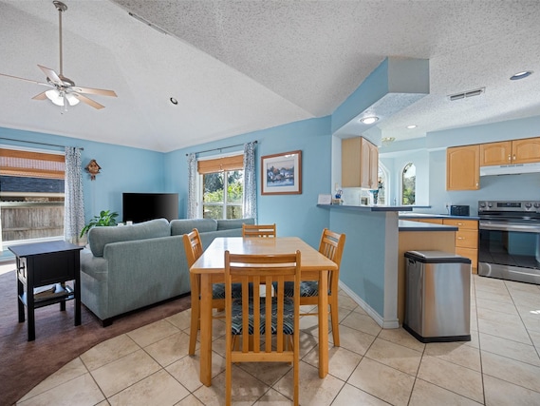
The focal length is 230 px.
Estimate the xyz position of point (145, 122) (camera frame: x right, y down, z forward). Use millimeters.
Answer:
(-2809, -1824, 5303)

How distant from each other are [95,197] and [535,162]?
8.06 metres

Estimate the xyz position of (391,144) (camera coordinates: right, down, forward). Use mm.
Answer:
(2629, -1268, 5017)

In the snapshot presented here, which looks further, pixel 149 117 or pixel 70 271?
pixel 149 117

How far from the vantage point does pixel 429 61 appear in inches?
82.4

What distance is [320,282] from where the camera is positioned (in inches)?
60.0

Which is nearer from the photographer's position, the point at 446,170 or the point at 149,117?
the point at 446,170

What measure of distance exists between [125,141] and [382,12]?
19.1 ft

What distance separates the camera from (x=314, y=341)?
1947 mm

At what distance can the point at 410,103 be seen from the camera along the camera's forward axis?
2303 millimetres

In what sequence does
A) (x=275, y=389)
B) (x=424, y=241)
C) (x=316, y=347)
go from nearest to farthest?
(x=275, y=389) → (x=316, y=347) → (x=424, y=241)

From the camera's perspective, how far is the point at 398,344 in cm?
191

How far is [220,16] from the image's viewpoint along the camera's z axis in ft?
5.43

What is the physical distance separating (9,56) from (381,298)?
5.62 m

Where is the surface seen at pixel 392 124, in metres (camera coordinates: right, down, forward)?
(2.03, -1.30, 3.84)

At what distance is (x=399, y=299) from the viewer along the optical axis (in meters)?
2.22

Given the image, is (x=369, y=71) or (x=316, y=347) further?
(x=369, y=71)

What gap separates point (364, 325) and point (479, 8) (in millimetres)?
2543

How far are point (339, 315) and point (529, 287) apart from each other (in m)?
2.84

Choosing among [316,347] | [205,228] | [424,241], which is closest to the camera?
[316,347]

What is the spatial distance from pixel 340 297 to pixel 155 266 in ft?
7.08

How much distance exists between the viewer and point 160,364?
169 centimetres

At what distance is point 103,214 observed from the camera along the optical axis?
5.11 meters
